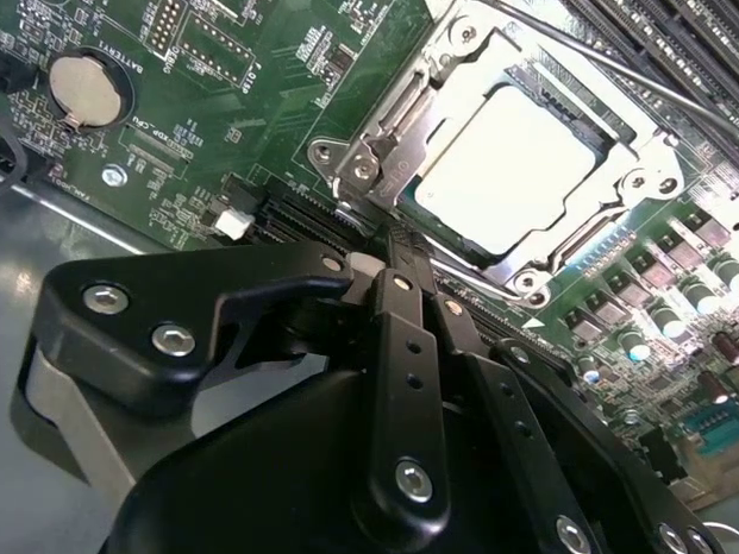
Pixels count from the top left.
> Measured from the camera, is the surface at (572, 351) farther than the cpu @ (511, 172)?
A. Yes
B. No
A. Yes
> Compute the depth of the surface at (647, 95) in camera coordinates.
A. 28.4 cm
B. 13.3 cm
B. 13.3 cm
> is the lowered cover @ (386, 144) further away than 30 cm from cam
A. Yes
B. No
B. No
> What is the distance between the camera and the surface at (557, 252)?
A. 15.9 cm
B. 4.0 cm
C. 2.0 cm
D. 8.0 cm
A. 15.9 cm
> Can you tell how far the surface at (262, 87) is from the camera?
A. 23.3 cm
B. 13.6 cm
B. 13.6 cm
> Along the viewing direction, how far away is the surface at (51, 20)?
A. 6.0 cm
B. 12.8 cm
B. 12.8 cm
